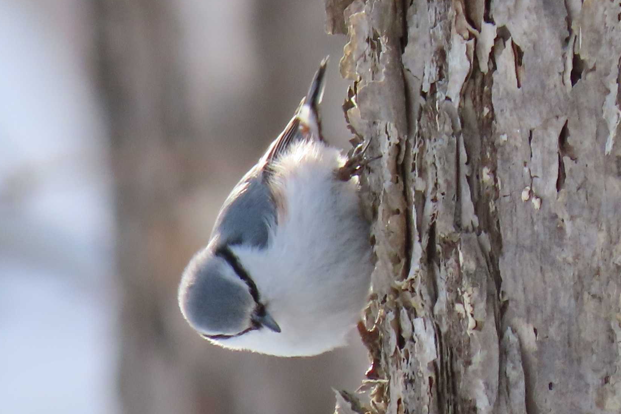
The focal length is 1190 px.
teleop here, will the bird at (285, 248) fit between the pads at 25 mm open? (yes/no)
no

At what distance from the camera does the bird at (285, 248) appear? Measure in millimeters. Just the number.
439

